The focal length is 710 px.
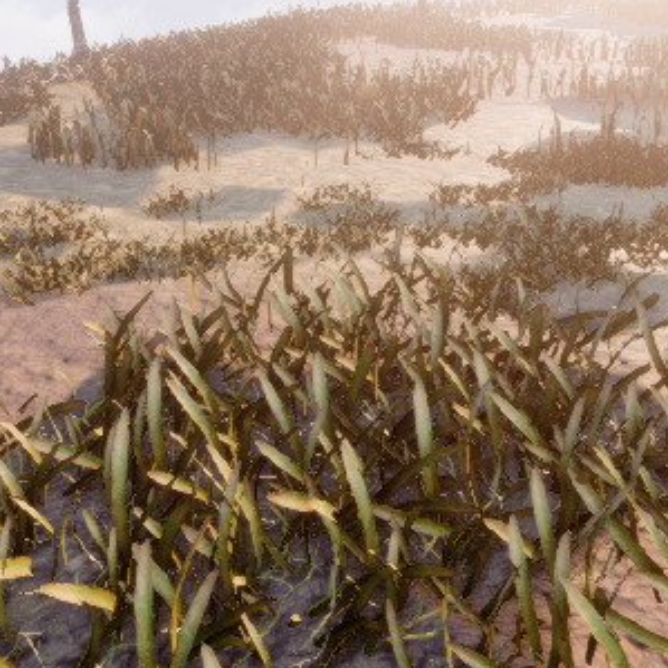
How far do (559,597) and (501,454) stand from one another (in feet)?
5.46

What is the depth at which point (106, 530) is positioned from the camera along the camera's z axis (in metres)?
4.42

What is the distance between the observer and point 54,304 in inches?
314

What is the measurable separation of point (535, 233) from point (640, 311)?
14.5ft

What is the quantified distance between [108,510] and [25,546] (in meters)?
0.53

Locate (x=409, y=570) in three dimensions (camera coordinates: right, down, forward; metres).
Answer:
(0.34, 1.06, 3.67)

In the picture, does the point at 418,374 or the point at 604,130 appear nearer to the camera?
the point at 418,374

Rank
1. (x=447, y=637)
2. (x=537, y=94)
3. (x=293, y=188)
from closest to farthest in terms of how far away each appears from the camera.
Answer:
(x=447, y=637) < (x=293, y=188) < (x=537, y=94)

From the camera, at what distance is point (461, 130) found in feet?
55.8

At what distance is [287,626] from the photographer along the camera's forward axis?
3775 millimetres

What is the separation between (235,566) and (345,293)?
3.13 meters

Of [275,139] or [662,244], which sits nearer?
[662,244]

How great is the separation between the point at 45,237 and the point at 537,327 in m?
7.52

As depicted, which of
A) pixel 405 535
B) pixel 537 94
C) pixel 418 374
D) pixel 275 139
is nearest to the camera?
pixel 405 535

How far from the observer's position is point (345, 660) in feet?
11.8

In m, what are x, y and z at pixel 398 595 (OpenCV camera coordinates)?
(0.28, 1.15, 3.62)

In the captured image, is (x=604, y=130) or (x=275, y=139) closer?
(x=604, y=130)

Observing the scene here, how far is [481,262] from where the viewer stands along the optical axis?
8378 mm

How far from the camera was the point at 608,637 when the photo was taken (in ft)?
10.1

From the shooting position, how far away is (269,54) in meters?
23.9

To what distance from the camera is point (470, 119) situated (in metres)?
18.0

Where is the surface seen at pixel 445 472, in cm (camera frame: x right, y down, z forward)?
(71, 84, 502)

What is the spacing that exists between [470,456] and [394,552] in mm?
1487
